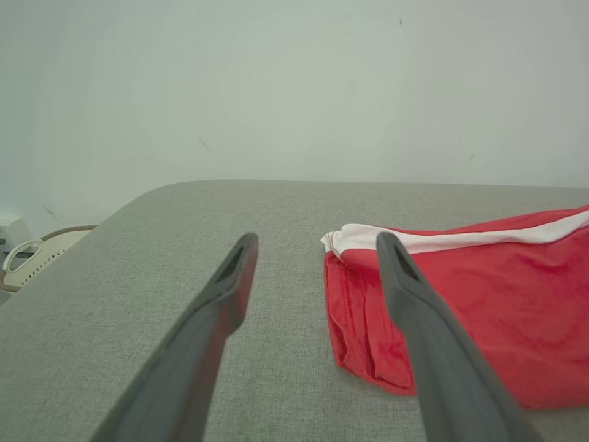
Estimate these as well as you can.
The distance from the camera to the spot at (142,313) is 25.2 centimetres.
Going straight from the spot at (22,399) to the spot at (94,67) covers 60.2 centimetres.
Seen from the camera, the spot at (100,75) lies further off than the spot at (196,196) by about 14.7 centimetres.
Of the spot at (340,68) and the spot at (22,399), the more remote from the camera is the spot at (340,68).
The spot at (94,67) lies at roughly 58.0 centimetres from the camera.
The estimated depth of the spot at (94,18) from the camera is 53.9 centimetres.
